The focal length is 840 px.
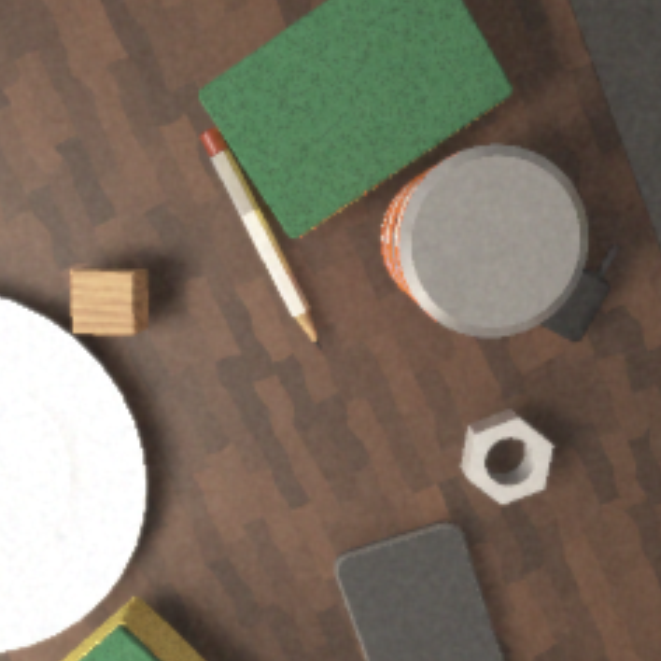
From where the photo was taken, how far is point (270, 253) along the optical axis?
40.2 cm

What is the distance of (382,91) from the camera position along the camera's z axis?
362 mm

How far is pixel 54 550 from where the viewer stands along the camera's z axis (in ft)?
1.389

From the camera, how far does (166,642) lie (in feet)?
1.372

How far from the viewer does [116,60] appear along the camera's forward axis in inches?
15.80

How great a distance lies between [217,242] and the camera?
1.348ft

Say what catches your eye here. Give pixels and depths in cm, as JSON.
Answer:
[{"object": "cube", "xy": [110, 301], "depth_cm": 38.5}, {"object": "nut", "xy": [516, 477], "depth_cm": 41.2}, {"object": "pencil", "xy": [259, 231], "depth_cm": 40.1}, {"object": "sponge", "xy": [357, 88], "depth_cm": 36.2}, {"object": "phone", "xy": [432, 653], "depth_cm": 42.7}, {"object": "can", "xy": [488, 239], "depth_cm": 28.9}]

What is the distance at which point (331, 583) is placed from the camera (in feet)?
1.417
